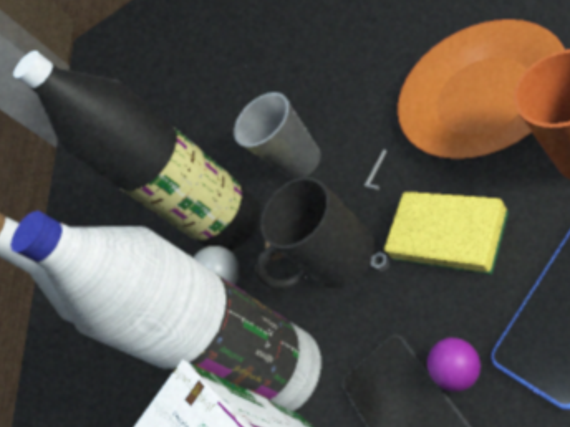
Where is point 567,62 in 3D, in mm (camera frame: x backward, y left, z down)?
(-501, -239, -129)

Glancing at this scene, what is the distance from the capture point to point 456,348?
0.496 metres

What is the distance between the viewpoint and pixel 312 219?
2.162ft

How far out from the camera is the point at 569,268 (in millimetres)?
506

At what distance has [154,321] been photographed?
448mm

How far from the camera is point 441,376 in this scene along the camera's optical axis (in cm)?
49.5

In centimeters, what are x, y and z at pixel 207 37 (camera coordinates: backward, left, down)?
(-104.1, 13.1, -30.3)

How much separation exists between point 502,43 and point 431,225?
23.8 centimetres

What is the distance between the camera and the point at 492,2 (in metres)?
0.714

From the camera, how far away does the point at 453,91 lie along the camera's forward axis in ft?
2.216

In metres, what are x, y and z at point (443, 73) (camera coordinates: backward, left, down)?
(-0.691, -0.183, -0.162)

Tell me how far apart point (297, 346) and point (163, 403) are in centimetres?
15.3

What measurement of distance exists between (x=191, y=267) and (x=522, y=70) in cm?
41.1

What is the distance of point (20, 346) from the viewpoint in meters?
2.336

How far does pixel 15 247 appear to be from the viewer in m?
0.409
